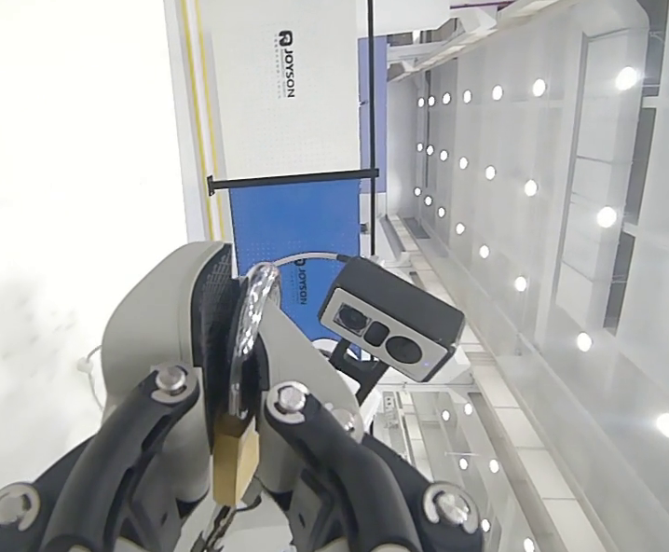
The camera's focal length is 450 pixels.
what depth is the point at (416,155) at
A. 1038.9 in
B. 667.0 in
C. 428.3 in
C.
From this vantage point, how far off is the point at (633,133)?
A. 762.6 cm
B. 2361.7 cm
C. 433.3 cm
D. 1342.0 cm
A.
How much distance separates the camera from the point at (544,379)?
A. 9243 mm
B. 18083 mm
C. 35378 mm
A.
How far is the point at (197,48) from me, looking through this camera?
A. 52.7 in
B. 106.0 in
B.
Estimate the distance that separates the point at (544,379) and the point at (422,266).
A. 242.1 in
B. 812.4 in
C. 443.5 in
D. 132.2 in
D.
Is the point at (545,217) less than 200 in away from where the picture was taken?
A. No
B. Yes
A.
